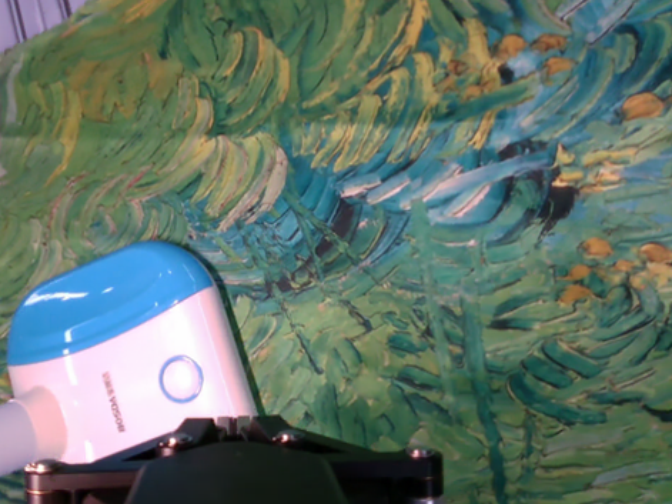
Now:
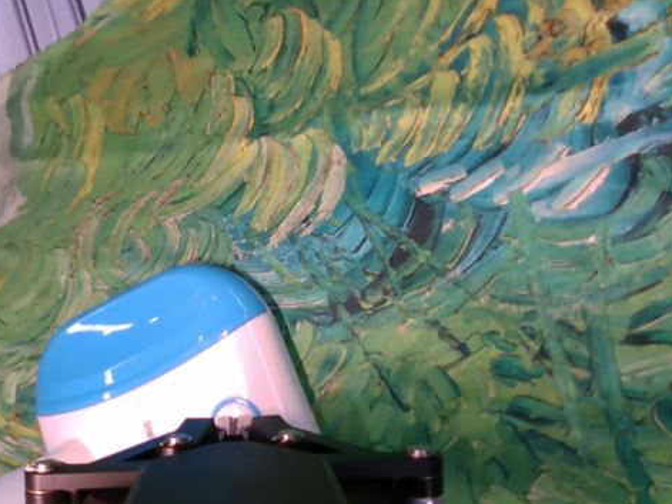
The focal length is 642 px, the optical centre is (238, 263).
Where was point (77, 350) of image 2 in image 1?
[47, 311]
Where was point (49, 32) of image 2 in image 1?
[36, 22]
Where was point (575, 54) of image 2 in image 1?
[472, 91]
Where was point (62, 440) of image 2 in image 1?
[29, 387]
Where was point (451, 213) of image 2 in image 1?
[367, 213]
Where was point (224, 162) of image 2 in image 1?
[185, 154]
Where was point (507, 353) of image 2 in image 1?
[400, 330]
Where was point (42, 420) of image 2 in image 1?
[11, 369]
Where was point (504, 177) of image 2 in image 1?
[409, 187]
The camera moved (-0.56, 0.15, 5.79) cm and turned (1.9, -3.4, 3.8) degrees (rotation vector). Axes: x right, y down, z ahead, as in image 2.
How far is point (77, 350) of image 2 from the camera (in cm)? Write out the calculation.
Match in image 1: (47, 311)
Lens distortion: small
With the camera's turn undone = (47, 311) rotated by (-1.9, 3.4, -3.8) degrees = (91, 343)
Parallax in x = 91 - 77 = 14 px
Pixels from centre = 91 - 238 = -147 px
Depth = (focal length · move right - pixels from centre · move ahead) / parallax = (642 · (-0.56) - (-147) · 5.79) / 14 = (-359.52 - (-851.13)) / 14 = 491.61 / 14 = 35.1 cm
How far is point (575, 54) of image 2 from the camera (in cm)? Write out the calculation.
Match in image 1: (472, 91)
Lens distortion: small
With the camera's turn undone = (472, 91) rotated by (-1.9, 3.4, -3.8) degrees = (502, 93)
Parallax in x = 502 - 575 = -73 px
Pixels from centre = 502 - 238 = 264 px
Depth = (focal length · move right - pixels from centre · move ahead) / parallax = (642 · (-0.56) - 264 · 5.79) / (-73) = (-359.52 - 1528.56) / (-73) = -1888.08 / (-73) = 25.9 cm
